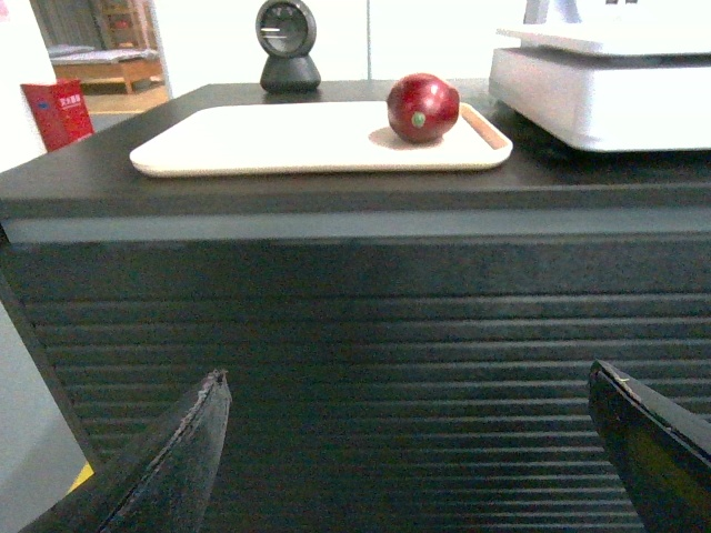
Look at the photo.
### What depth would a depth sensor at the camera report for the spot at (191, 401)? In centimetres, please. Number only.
8.5

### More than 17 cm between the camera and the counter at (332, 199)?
yes

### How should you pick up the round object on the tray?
Grip gently around its sides.

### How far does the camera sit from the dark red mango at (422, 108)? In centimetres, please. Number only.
36.6

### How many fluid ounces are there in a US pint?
There are 16 US fluid ounces in a US pint.

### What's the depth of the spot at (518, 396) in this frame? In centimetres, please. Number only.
39.1

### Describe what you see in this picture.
A round, dark red fruit-like object sits on a pale tray on a dark counter, with a black round-headed device behind it, a whitish box-like object to the right, and dark gripper fingers at the lower edges.

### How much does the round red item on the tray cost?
Can't tell from the photo.

